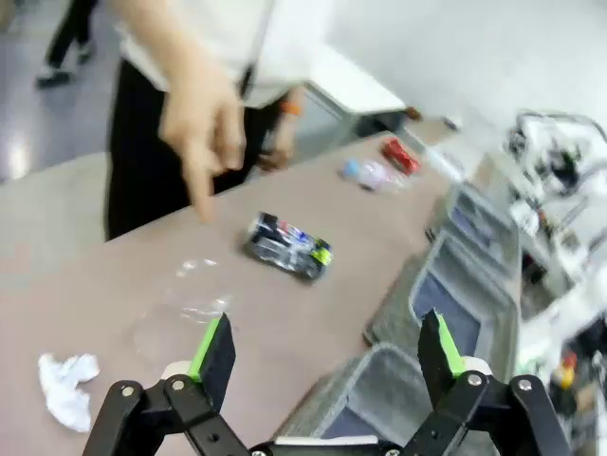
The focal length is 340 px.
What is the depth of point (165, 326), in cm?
32.5
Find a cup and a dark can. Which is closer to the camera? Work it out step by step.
Cup: pixel (181, 318), depth ≈ 34.0 cm
Dark can: pixel (286, 245), depth ≈ 43.9 cm
Comparison: 34.0 < 43.9
Closer: cup
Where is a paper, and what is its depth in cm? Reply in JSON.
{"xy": [66, 385], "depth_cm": 21.6}
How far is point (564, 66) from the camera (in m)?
2.261
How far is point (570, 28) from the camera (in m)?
2.066
